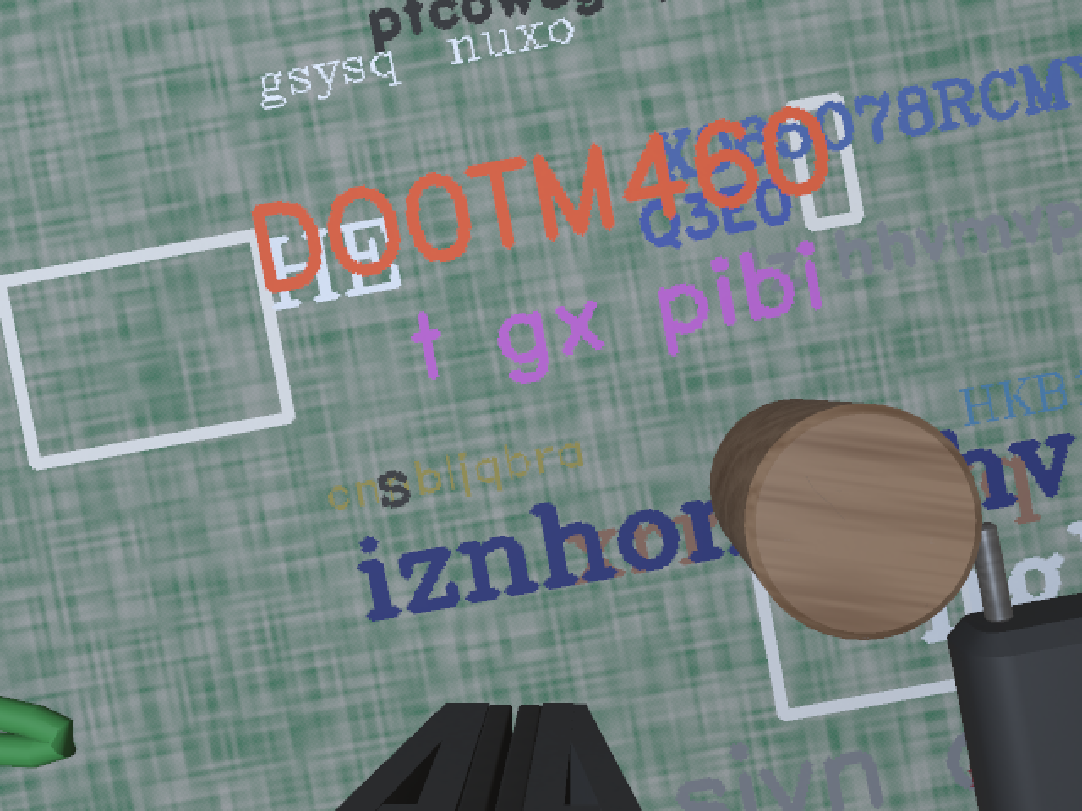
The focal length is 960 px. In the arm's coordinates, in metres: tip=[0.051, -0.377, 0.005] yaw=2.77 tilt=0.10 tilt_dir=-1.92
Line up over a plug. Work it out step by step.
Plug: at (1077, 693)
Where the gripper would land: (556, 616)
Error right in the picture ≈ 0.081 m
Error up in the picture ≈ -0.007 m
Picture right, in the arm's axes = (cos(yaw), sin(yaw)) = (cos(2.77), sin(2.77)) = (-0.932, 0.363)
Picture up, in the arm's axes = (-sin(yaw), cos(yaw)) = (-0.363, -0.932)
Move = error right · picture right + error up · picture up = 0.081 · (-0.932, 0.363) + (-0.007) · (-0.363, -0.932) = (-0.073, 0.036) m
Goal = tip + move = (0.051, -0.377) + (-0.073, 0.036) = (-0.022, -0.341) m
Distance to move = √((-0.073)² + 0.036²) = 0.081 m
Lined up before moving (within 0.02 m)? 0.081 ≥ 0.02, so no
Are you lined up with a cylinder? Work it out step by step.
Cylinder: at (847, 514)
Where the gripper would land: (556, 616)
Error right in the picture ≈ 0.039 m
Error up in the picture ≈ 0.025 m
Picture right, in the arm's axes = (cos(yaw), sin(yaw)) = (cos(2.77), sin(2.77)) = (-0.932, 0.363)
Picture up, in the arm's axes = (-sin(yaw), cos(yaw)) = (-0.363, -0.932)
Move = error right · picture right + error up · picture up = 0.039 · (-0.932, 0.363) + 0.025 · (-0.363, -0.932) = (-0.045, -0.009) m
Goal = tip + move = (0.051, -0.377) + (-0.045, -0.009) = (0.006, -0.386) m
Distance to move = √((-0.045)² + (-0.009)²) = 0.046 m
Lined up (within 0.02 m)? 0.046 ≥ 0.02, so no
